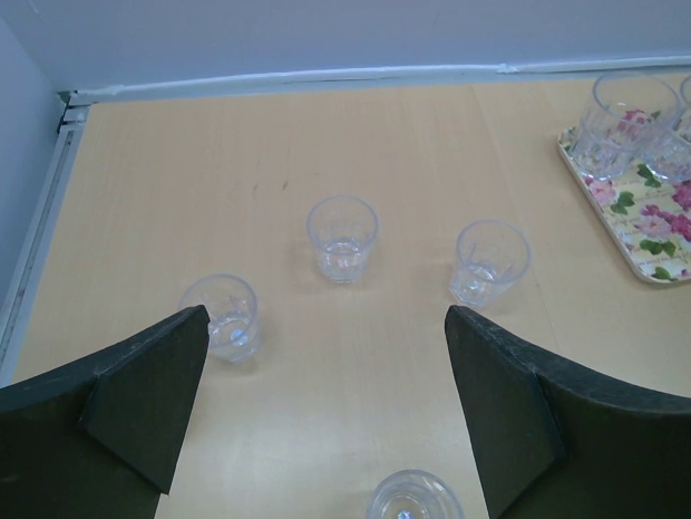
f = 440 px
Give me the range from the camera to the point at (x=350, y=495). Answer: 13.5 inches
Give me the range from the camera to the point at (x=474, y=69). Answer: 24.0 inches
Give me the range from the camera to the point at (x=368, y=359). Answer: 15.7 inches
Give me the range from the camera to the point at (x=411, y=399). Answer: 15.0 inches
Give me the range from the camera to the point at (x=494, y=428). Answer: 4.1 inches
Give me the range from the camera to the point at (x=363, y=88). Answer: 22.9 inches
